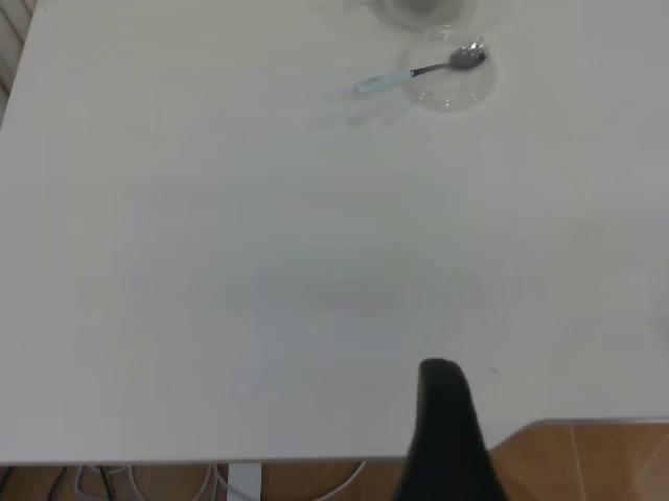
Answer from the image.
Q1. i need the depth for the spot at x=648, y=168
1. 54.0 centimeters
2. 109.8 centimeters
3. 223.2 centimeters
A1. 1

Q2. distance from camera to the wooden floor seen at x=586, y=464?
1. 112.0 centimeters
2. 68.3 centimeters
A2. 1

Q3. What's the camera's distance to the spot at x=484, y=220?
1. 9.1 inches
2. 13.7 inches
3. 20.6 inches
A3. 3

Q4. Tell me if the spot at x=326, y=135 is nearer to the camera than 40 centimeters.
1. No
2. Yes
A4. 1

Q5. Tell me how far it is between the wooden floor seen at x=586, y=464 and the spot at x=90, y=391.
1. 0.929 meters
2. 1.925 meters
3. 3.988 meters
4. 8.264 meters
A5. 1

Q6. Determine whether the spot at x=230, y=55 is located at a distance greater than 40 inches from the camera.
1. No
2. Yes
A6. 1

